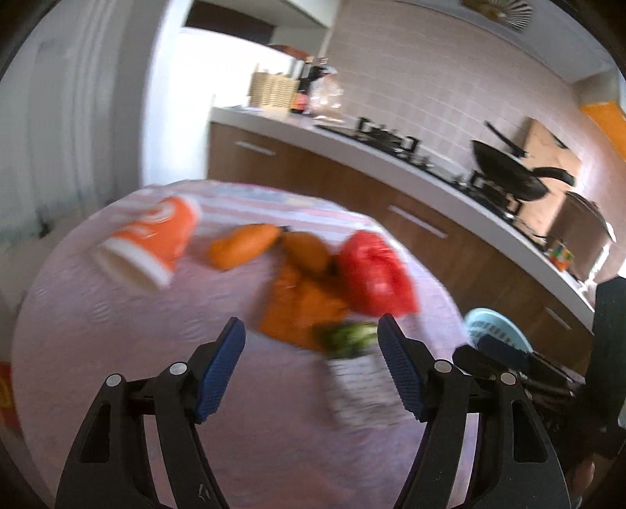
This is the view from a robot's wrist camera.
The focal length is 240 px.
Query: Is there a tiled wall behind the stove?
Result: Yes, there is.
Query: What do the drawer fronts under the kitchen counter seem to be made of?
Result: Wood or wood-look panels
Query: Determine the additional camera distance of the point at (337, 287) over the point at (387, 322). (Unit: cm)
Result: 15.7
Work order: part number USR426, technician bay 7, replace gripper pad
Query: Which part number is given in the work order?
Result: The part number given is USR426.
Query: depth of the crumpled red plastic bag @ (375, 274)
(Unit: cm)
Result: 24.3
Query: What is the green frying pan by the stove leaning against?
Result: The pan is black, not green; it's by a wooden board.
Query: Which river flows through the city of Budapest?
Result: The Danube flows through Budapest.
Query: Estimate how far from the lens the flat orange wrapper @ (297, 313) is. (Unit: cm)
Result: 22.0
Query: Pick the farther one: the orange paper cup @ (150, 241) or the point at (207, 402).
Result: orange paper cup @ (150, 241)
